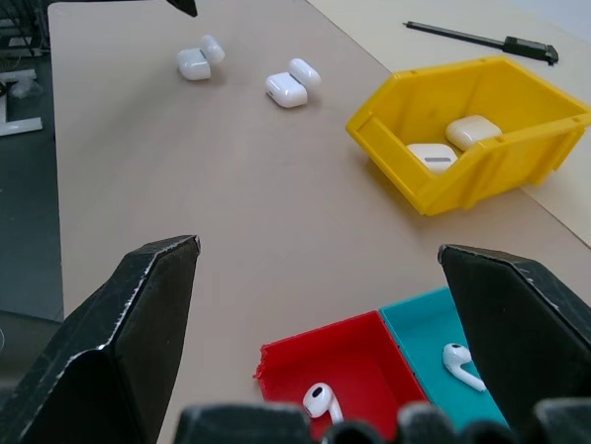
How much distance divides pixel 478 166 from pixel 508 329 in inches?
9.42

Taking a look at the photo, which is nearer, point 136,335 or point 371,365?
point 136,335

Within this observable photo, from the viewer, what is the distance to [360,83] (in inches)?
18.35

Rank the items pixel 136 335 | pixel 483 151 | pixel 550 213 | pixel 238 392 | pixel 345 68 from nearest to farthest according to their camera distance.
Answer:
pixel 136 335, pixel 238 392, pixel 483 151, pixel 550 213, pixel 345 68

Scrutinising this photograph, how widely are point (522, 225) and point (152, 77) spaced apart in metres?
0.401

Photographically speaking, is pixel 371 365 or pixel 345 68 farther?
pixel 345 68

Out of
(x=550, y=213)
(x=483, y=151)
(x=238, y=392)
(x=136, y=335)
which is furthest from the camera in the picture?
(x=550, y=213)

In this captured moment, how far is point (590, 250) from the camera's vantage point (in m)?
0.312

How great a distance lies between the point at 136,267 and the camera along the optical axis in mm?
70

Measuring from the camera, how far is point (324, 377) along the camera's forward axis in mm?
222

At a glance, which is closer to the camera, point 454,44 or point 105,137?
point 105,137

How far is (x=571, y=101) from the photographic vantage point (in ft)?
1.113

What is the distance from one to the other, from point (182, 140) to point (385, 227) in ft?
0.661

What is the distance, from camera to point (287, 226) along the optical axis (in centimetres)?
30.0

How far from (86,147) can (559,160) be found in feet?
1.360

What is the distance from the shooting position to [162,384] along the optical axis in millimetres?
71

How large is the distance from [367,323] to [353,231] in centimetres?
9.3

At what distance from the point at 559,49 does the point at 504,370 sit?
2.298 ft

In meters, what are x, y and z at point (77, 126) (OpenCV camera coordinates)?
(-0.203, -0.089, 0.363)

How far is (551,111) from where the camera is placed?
0.354 metres

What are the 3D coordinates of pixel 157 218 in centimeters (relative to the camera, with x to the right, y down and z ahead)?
(-10.3, -0.3, 29.4)

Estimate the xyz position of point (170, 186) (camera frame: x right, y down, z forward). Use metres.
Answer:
(-0.102, -0.029, 0.320)

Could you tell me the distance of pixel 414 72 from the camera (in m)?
0.339
